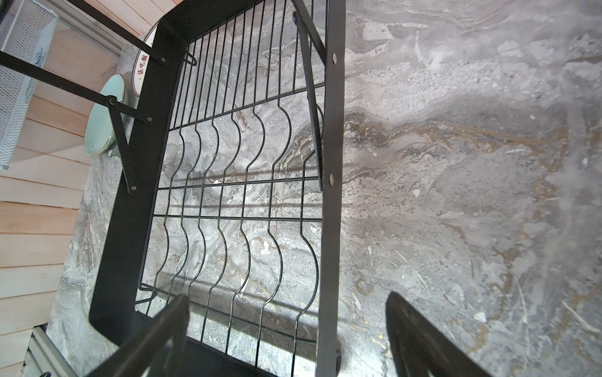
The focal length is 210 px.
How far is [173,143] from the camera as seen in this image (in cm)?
36.5

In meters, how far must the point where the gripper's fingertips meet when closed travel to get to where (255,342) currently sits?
0.161

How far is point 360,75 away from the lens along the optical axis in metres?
0.217

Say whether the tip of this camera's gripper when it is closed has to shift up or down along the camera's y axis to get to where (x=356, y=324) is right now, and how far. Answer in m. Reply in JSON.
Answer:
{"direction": "down", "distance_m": 0.058}

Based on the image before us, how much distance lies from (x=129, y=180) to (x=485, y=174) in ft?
1.238

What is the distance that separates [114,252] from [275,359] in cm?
23.4

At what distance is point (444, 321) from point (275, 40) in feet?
1.089

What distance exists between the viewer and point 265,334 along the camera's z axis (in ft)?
0.695

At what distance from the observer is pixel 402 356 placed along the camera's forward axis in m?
0.083

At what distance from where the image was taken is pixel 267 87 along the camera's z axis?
0.276 meters

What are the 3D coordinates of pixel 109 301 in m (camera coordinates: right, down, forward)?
(-0.222, 0.137, 0.266)

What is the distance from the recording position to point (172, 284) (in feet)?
0.971

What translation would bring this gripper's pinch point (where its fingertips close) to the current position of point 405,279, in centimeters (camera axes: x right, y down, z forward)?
(9.4, 1.8, 7.0)

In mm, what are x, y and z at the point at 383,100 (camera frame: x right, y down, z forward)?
(93, -76, 201)

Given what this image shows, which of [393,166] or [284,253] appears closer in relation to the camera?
[393,166]

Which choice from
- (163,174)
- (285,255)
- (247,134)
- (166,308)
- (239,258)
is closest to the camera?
(166,308)

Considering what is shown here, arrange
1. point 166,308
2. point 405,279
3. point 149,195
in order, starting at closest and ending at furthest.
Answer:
point 166,308 < point 405,279 < point 149,195

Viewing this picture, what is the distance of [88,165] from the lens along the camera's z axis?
0.598 meters

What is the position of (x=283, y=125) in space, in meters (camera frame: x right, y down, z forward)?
(-0.003, -0.067, 0.252)

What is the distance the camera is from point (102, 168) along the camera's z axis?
19.73 inches

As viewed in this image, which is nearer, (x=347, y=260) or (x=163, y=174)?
(x=347, y=260)

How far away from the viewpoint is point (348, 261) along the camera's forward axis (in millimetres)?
188

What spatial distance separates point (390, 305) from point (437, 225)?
0.101 m

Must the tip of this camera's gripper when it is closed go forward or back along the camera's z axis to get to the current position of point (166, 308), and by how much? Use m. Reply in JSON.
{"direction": "back", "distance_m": 0.019}

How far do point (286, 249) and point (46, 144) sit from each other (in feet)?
2.284

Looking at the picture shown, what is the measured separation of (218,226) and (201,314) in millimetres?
101

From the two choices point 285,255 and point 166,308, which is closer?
point 166,308
